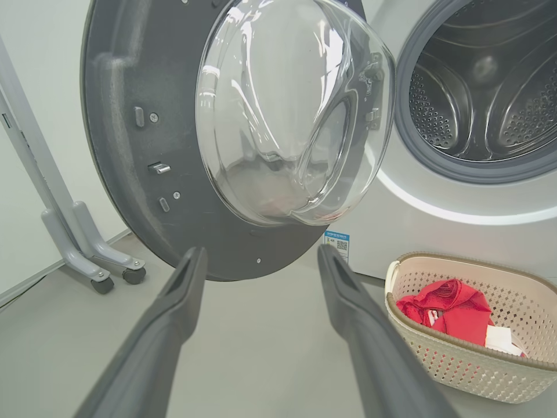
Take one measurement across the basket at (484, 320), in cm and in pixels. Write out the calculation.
Physical span: about 24.5 cm
Opposite edges: (466, 392), (499, 266)
Span in pixels = sqrt((499 - 466)^2 + (392 - 266)^2) = 130 px
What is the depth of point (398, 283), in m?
0.583
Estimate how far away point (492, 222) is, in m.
0.520
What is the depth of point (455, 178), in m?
0.522
